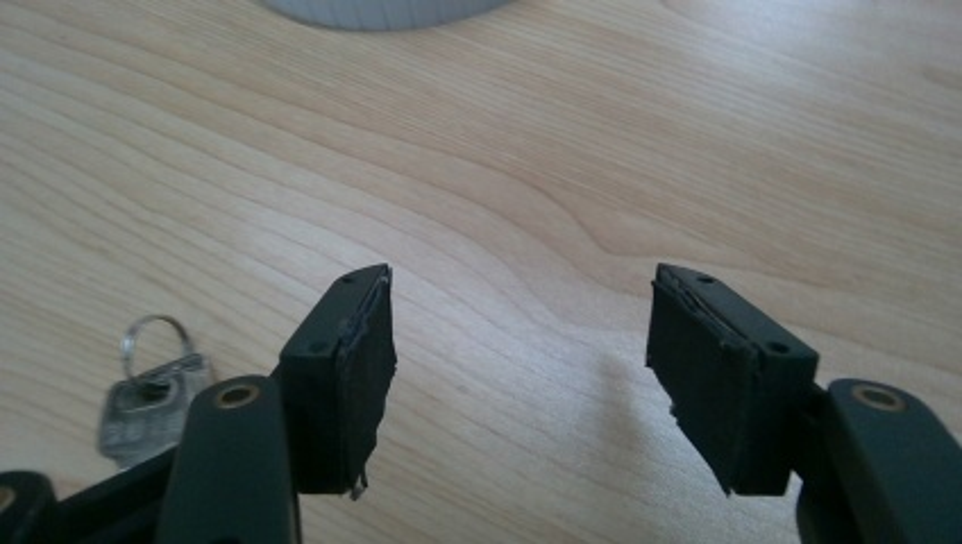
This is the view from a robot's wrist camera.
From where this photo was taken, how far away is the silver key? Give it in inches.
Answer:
4.7 in.
